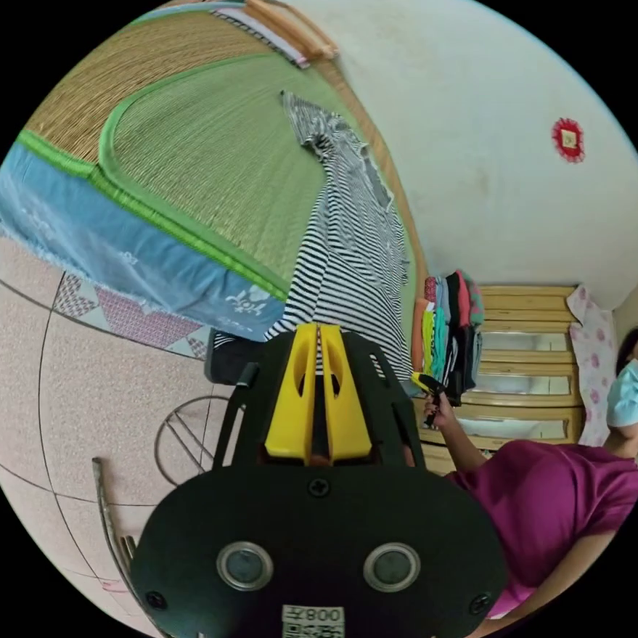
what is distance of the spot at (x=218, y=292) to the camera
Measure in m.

I'd say 0.319 m.

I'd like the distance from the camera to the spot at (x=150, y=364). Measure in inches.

The camera is 29.5 in from the spot at (x=150, y=364).

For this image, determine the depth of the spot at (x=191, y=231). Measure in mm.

Roughly 220 mm from the viewpoint.

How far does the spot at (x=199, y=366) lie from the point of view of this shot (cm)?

The camera is 94.4 cm from the spot at (x=199, y=366).

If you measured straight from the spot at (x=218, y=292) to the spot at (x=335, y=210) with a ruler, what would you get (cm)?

Roughly 36.8 cm.

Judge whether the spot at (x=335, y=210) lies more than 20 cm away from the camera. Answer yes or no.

Yes.

